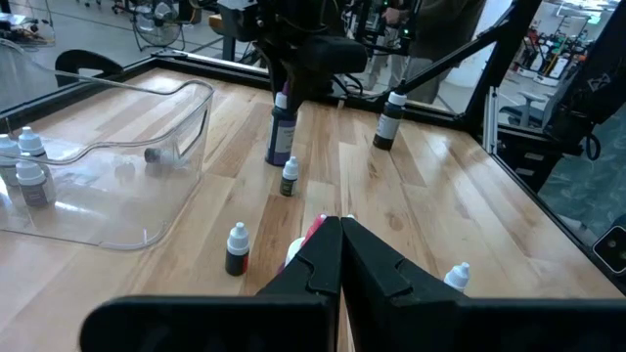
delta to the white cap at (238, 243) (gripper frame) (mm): 72 left / 78 down / 121 forward
